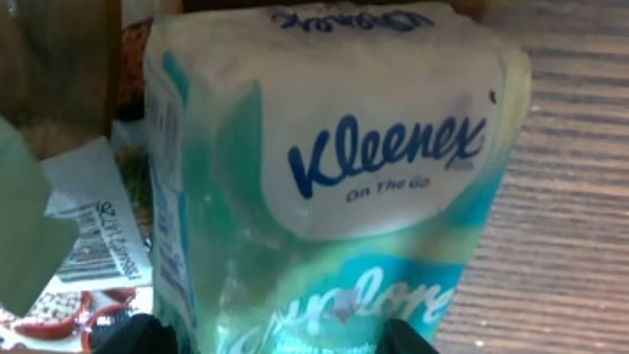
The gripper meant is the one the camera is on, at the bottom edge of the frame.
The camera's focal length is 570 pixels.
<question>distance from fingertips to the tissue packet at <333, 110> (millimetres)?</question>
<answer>47</answer>
